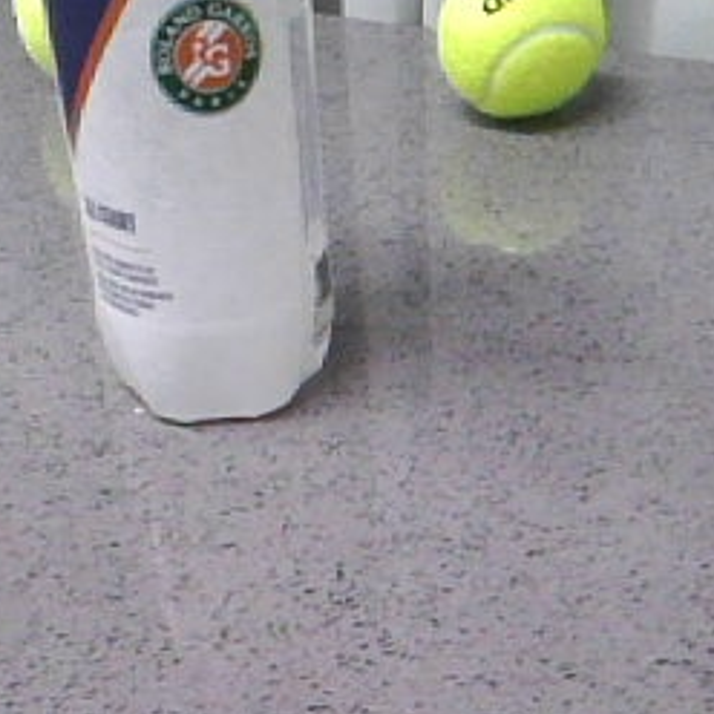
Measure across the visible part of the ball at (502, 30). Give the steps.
Physical size ≈ 6.6 cm
Edges: (439, 30), (606, 30)
Size in pixels = 606 - 439 = 167 px
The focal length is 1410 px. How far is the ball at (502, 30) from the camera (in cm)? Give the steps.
Distance = focal length · physical size / size in pixels = 1410 · 6.6 / 167 = 55.7 cm
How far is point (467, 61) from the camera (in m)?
0.573
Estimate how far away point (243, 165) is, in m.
0.385
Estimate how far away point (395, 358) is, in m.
0.461
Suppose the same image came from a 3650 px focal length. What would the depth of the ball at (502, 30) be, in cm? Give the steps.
Distance = focal length · physical size / size in pixels = 3650 · 6.6 / 167 = 144.3 cm
